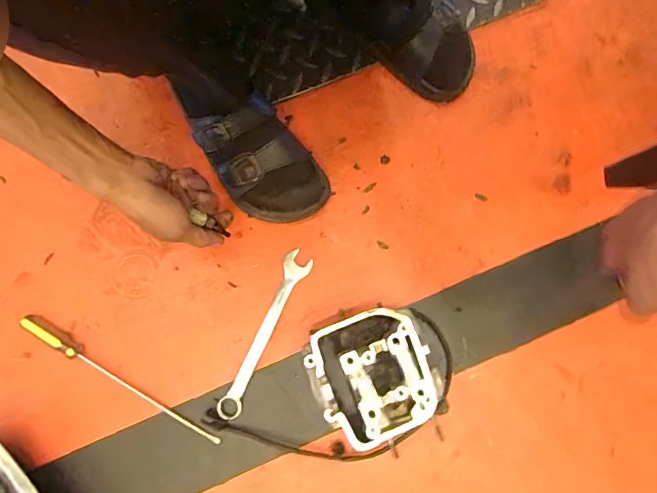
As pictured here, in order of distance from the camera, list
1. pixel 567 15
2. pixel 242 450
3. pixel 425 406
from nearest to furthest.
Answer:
pixel 425 406, pixel 242 450, pixel 567 15

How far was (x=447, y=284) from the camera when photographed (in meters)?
0.504

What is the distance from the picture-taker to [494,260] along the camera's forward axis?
51.5cm

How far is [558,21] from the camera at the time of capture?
57.9cm

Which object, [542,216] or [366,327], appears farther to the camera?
[542,216]

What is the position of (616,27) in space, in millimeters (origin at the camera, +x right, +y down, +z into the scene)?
(395, -301, 577)

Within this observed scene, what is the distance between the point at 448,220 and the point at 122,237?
40.4 centimetres

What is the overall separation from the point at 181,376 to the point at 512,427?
0.386m

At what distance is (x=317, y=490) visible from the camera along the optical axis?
466 mm

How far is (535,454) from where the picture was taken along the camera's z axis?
0.484 meters

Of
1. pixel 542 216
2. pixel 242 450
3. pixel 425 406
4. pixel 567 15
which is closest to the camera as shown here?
pixel 425 406

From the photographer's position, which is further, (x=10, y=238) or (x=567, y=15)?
(x=567, y=15)

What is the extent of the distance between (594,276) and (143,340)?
0.529 metres

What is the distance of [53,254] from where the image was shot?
20.14 inches

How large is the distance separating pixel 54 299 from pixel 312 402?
0.328 m

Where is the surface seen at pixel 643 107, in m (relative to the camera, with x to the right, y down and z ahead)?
(0.415, -0.183, 0.553)

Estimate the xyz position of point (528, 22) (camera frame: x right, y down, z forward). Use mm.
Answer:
(276, -309, 580)

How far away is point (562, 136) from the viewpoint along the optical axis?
21.46 inches

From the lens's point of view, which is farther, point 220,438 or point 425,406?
point 220,438

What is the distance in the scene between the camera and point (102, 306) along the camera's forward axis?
49.9 centimetres

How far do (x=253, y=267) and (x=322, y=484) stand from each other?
25.6cm

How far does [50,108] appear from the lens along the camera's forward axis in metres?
0.368

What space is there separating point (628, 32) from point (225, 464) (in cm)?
76.0
